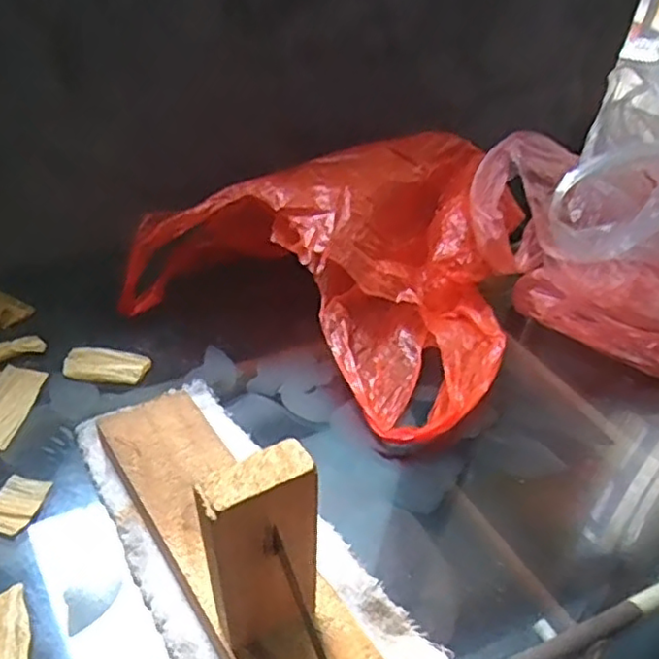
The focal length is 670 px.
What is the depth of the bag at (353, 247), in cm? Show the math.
Edge pixels: (118, 307), (492, 309)
Actual size ~ 29.5 cm
Size in pixels = sqrt((492 - 118)**2 + (309 - 307)**2) = 374 px
Depth = focal length * actual size / size in pixels = 670 * 29.5 / 374 = 52.8 cm
